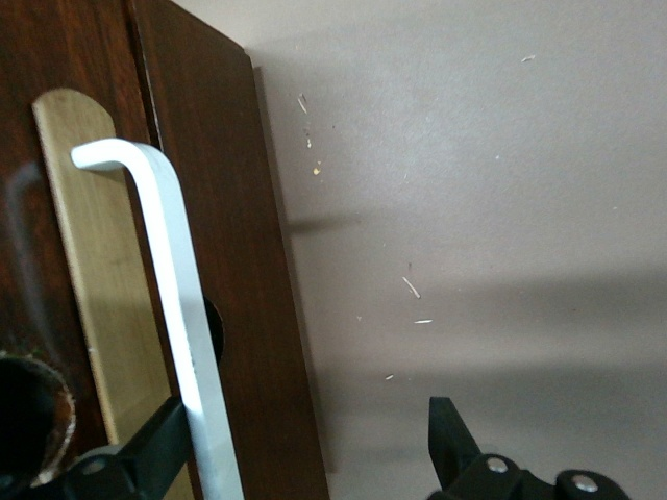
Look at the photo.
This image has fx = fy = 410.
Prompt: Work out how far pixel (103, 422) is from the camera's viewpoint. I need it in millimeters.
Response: about 136 mm

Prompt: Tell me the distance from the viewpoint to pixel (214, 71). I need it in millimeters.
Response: about 227 mm

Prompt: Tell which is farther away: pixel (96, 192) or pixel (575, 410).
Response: pixel (575, 410)

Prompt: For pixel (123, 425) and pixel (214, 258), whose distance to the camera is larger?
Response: pixel (214, 258)

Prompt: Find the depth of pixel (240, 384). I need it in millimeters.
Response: about 212 mm

